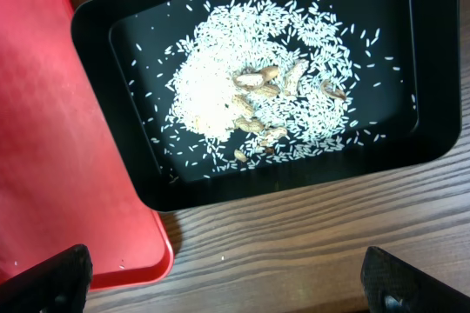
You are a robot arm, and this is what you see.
Work out how far the shallow black rectangular tray at pixel (419, 23) is from the camera's viewpoint. [millimeters] Answer: 212 millimetres
How far would the fingers have to move in a straight line to touch the red tray at pixel (43, 198)? [millimeters] Answer: 318 millimetres
How much do the fingers need to go left or right to get in line with the shallow black rectangular tray at pixel (419, 23)? [millimeters] Answer: 146 millimetres to the right
The shallow black rectangular tray at pixel (419, 23): does the gripper go up or down in its camera picture to point straight at it? Answer: up
